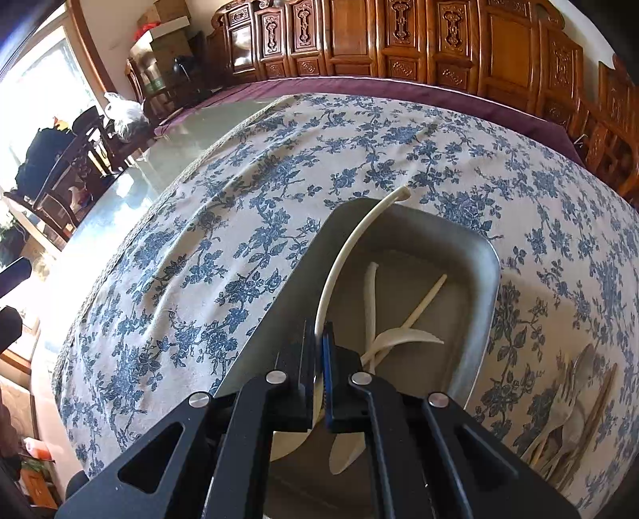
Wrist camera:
Depth-wise, which is further back, point column 354, row 406 or point column 381, row 167?
Answer: Point column 381, row 167
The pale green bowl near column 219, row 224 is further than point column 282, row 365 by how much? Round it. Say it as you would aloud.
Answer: Pale green bowl not found
Find a pale chopstick and give the pixel.
Answer: column 425, row 301
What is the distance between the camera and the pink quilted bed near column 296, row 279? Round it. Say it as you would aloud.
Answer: Not visible
Can you tell how far point column 181, row 194 is from the camera? Round it. Say it as you would aloud.
Answer: Thirty-three centimetres
Judging by depth only, is the metal tray near column 493, row 263 nearer to the viewer than point column 503, row 195?
Answer: Yes
